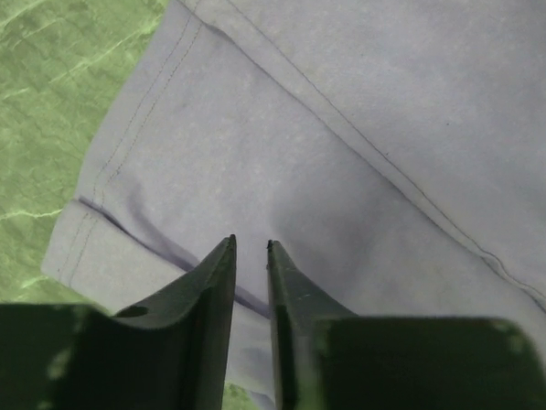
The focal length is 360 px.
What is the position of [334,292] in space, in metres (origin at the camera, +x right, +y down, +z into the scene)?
(0.033, 0.046, 0.191)

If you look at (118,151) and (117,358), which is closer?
(117,358)

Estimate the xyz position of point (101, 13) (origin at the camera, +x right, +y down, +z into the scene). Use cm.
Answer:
(-8.7, -9.8, 17.9)

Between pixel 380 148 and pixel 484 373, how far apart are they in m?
0.149

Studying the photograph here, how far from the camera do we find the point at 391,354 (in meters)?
0.032

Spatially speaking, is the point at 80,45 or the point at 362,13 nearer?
the point at 362,13

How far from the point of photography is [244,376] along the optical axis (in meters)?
0.214

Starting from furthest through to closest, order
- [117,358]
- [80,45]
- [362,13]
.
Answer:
1. [80,45]
2. [362,13]
3. [117,358]

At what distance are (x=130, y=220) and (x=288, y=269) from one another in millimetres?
128

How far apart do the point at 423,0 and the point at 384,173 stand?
7.6 cm

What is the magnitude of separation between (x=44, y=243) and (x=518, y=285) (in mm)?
264

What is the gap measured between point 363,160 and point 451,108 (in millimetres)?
44

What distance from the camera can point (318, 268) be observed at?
19.0 cm

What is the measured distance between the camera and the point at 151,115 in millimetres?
186

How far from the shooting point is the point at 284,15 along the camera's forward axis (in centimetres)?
16.4

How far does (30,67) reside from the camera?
0.192 meters

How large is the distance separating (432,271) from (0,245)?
0.259 meters

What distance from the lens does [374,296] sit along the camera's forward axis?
0.188 meters

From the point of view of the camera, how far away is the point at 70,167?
0.664 ft

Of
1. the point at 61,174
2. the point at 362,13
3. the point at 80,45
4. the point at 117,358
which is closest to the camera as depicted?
the point at 117,358

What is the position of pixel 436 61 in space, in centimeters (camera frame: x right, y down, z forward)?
(7.2, -6.3, 15.8)

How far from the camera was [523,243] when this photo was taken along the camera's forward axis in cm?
16.9

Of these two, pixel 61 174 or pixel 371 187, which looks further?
pixel 61 174
